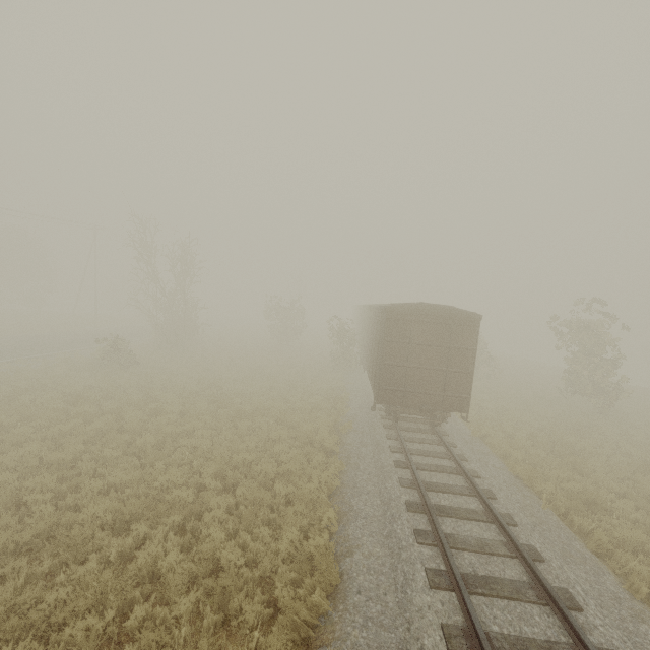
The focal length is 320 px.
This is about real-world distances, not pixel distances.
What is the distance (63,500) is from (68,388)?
8.31 m

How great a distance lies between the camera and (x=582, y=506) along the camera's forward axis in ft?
29.3

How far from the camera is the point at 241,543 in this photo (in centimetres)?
677

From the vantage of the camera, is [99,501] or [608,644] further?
[99,501]

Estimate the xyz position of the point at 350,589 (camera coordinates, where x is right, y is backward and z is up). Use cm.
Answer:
(45, -559, -455)

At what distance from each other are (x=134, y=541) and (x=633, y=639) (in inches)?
357

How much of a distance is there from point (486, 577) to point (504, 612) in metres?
0.62

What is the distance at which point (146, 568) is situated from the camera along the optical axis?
591 cm

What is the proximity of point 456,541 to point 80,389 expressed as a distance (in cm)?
1564

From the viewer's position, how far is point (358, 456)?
1053 centimetres

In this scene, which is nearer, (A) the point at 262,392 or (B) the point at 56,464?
(B) the point at 56,464

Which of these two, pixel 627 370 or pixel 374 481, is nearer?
pixel 374 481

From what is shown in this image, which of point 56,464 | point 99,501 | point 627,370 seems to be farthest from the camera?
point 627,370

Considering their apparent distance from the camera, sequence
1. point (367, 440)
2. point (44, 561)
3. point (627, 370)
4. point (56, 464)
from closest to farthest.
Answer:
point (44, 561), point (56, 464), point (367, 440), point (627, 370)

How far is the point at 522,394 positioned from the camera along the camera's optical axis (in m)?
21.7

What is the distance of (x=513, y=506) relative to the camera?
8375 mm

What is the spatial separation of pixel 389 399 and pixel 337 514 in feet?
17.0

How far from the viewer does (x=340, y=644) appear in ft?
15.5

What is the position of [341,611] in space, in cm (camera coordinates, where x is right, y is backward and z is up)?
(27, -521, -460)

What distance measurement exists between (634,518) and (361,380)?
13886mm

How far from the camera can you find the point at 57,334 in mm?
28047

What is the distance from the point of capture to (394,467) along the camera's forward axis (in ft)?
31.8
